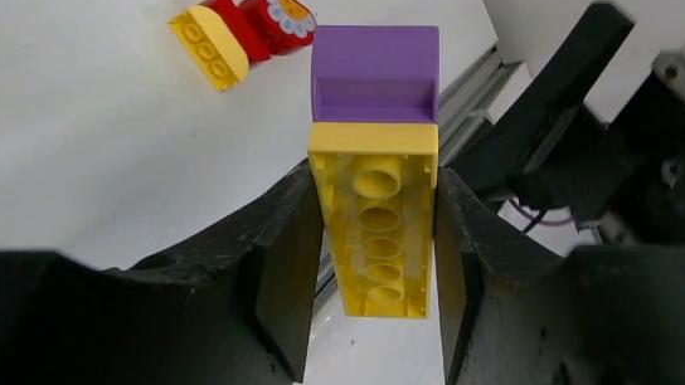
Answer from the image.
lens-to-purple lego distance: 12.1 centimeters
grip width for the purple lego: 3.1 centimeters
